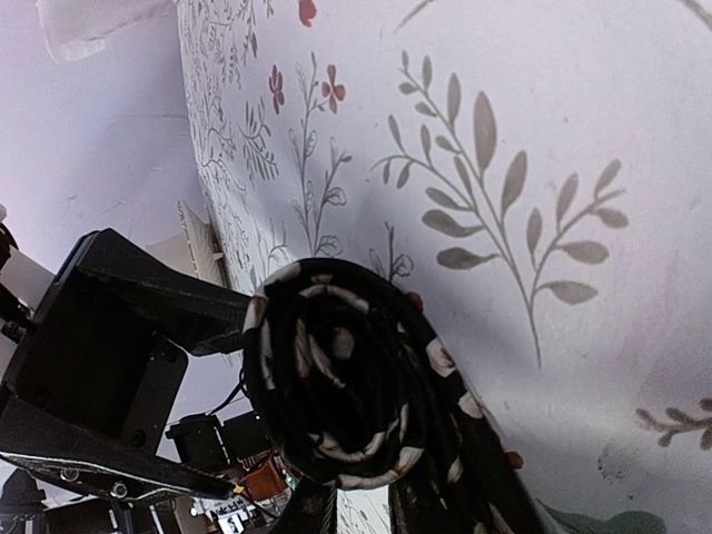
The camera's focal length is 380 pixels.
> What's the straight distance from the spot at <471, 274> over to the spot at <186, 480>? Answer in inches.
3.0
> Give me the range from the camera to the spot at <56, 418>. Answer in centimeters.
7.7
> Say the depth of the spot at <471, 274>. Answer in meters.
0.063
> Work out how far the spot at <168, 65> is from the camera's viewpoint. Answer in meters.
0.444
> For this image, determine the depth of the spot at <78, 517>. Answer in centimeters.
61.7
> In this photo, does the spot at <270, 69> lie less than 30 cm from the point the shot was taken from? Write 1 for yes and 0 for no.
1
